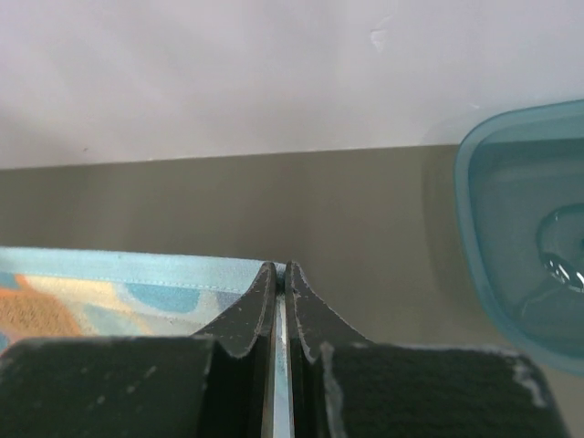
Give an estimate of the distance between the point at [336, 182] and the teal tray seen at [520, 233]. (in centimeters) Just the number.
21.3
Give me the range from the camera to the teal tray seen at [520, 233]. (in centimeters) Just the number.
38.1
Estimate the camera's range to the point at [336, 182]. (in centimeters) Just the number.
45.6
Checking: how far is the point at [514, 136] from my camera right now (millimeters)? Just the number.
368
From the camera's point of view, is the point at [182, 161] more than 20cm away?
Yes
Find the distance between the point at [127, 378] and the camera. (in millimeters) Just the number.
31
